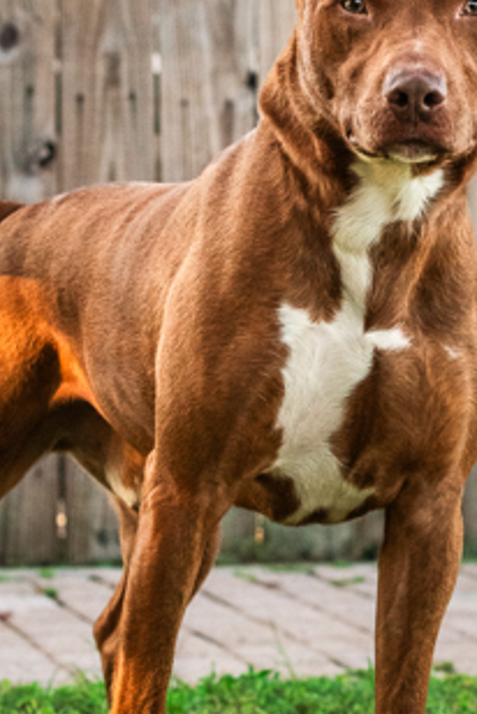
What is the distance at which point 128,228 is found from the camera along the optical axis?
3.37 meters

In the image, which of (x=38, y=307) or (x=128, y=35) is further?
(x=128, y=35)

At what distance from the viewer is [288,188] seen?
288 cm

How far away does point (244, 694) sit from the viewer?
419cm

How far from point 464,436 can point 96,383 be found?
793mm

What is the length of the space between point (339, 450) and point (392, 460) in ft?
0.33

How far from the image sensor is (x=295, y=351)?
2.79 meters

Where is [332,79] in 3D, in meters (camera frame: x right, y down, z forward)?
(0.16, -0.46, 2.74)

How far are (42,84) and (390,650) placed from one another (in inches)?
125

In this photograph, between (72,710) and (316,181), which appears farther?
(72,710)

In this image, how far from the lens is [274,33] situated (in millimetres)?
5760

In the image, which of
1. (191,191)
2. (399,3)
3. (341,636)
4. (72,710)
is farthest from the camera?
(341,636)

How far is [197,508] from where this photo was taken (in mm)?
2856

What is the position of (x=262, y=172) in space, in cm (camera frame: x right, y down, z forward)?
(4, -33, 293)

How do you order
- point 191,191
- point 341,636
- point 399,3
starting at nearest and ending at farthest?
point 399,3 → point 191,191 → point 341,636

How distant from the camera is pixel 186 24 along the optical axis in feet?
18.8

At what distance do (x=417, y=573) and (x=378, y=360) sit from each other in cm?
42

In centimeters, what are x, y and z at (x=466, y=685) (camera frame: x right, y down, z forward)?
(59, 85, 436)

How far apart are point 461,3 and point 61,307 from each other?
3.71ft

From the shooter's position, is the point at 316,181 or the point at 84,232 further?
the point at 84,232

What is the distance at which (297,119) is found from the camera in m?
2.89

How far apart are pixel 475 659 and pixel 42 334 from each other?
1880mm

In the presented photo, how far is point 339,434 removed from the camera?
283cm
